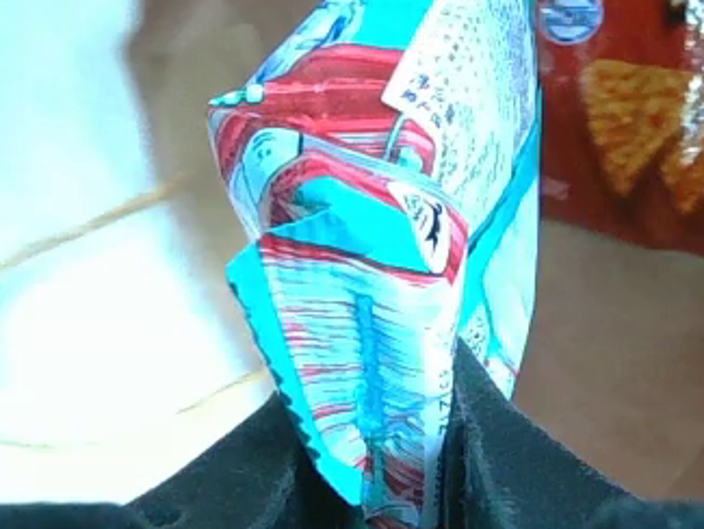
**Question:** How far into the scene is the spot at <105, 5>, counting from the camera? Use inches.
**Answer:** Its depth is about 11.6 in.

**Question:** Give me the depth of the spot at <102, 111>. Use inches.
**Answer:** Somewhere near 11.6 in.

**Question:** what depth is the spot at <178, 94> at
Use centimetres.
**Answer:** It's 30.3 cm away.

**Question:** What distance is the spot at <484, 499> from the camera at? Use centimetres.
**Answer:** Roughly 7.6 cm.

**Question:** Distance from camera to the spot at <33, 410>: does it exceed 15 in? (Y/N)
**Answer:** N.

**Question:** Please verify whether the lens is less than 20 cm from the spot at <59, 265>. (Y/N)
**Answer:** N.

